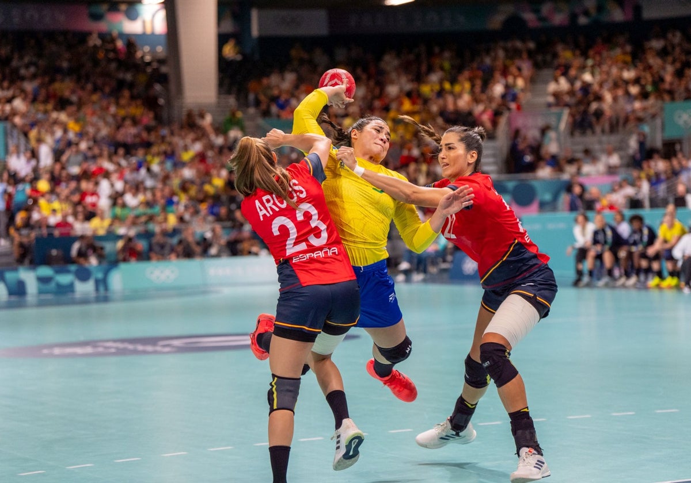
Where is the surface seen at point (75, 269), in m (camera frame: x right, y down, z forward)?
(-6.26, 0.65, 21.86)

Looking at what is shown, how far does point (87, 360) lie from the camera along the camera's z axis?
10.9 m

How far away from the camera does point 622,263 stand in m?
18.8

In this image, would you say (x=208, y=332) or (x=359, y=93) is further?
(x=359, y=93)

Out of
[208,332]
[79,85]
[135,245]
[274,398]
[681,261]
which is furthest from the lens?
[79,85]

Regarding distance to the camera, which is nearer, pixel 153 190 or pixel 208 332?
pixel 208 332

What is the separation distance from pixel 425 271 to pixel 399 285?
1.89m

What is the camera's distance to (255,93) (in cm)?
3136

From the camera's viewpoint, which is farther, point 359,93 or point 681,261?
point 359,93

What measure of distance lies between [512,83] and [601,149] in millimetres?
4893

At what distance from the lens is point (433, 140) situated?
6.15m

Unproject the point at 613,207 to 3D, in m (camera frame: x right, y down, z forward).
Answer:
(5.75, -0.72, 20.22)

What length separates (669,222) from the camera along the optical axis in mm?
17906

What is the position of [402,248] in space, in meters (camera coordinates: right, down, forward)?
(1.44, 0.17, 23.89)

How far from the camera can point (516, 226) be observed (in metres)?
5.58

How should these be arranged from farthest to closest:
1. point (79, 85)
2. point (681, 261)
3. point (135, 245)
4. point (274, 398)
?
point (79, 85) → point (135, 245) → point (681, 261) → point (274, 398)

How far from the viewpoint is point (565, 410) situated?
725 centimetres

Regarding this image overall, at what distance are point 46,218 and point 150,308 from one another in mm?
5720

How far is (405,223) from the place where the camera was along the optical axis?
20.5 feet

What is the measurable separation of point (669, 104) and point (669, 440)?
2053cm

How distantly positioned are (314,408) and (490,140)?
2157cm

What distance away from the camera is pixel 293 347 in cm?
495

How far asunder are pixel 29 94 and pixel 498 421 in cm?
2364
